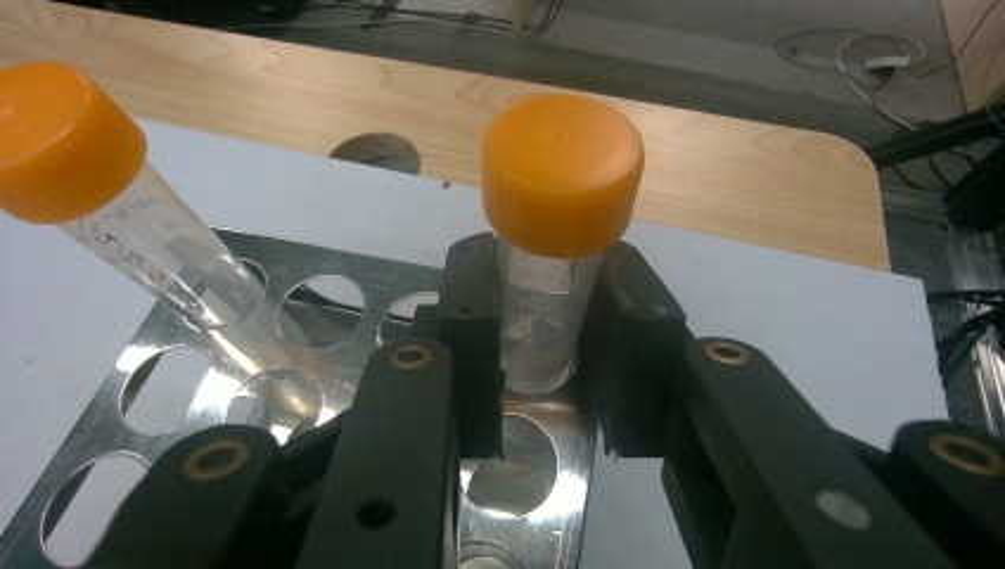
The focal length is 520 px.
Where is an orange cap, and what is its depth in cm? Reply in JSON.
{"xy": [72, 138], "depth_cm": 6.7}
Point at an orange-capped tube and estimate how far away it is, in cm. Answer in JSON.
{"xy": [562, 160], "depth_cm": 5.6}
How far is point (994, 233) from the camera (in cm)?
108.1
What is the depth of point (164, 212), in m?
0.085
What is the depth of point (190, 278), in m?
0.086
